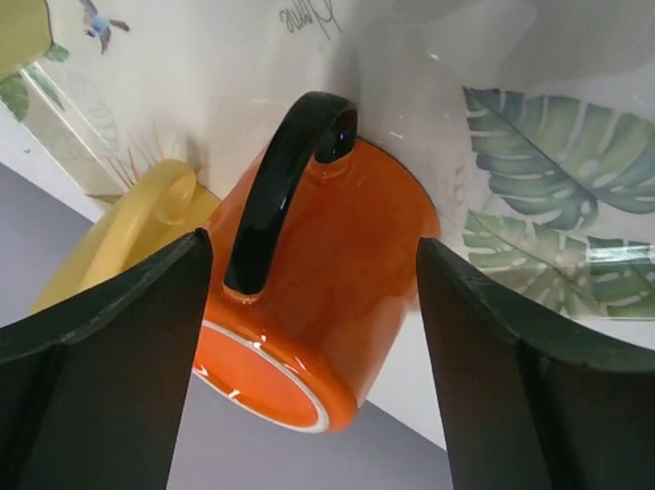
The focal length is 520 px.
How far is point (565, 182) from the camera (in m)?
0.171
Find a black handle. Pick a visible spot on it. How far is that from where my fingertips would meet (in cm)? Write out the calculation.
Where the fingertips would meet: pixel (310, 248), depth ≈ 14.9 cm
Black handle: pixel (318, 129), depth ≈ 15.8 cm
Forward = object depth - fingertip depth = 15.8 - 14.9 = 0.9 cm
Right of the fingertips ≈ 0.2 cm
Down from the fingertips ≈ -3.5 cm
Straight-line distance = √(forward² + right² + down²) = √(0.9² + 0.2² + (-3.5)²) = 3.6 cm
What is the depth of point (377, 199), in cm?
18.9
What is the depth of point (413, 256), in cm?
19.0
